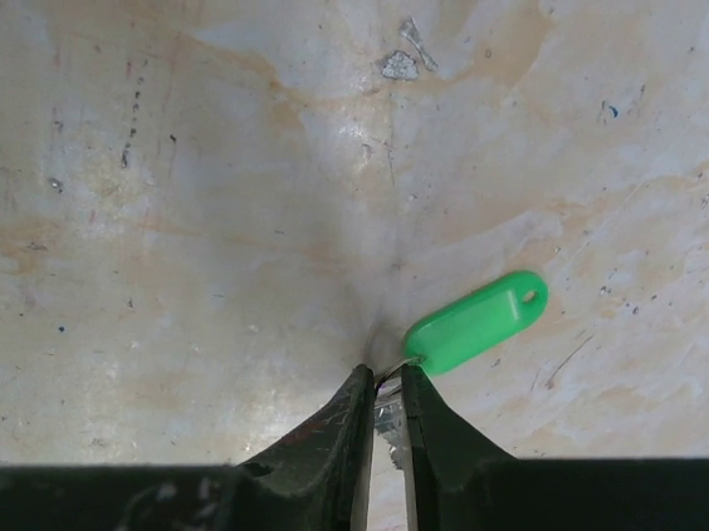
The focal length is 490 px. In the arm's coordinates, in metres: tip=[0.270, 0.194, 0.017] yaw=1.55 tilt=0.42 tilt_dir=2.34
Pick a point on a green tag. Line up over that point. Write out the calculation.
Green tag: at (448, 338)
Spot straight below the gripper: (385, 362)
Gap right in the image ≈ 0.020 m
Gap up in the image ≈ 0.006 m
Image right, in the arm's axes = (cos(yaw), sin(yaw)) = (cos(1.55), sin(1.55)) = (0.021, 1.000)
Image up, in the arm's axes = (-sin(yaw), cos(yaw)) = (-1.000, 0.021)
Move = gap right × image right + gap up × image up = 0.020 × (0.021, 1.000) + 0.006 × (-1.000, 0.021) = (-0.006, 0.020) m
Goal = tip + move = (0.270, 0.194) + (-0.006, 0.020) = (0.264, 0.214) m
Distance to move = √((-0.006)² + 0.020²) = 0.021 m
Lined up already (within 0.02 m)? 0.021 ≥ 0.02, so no
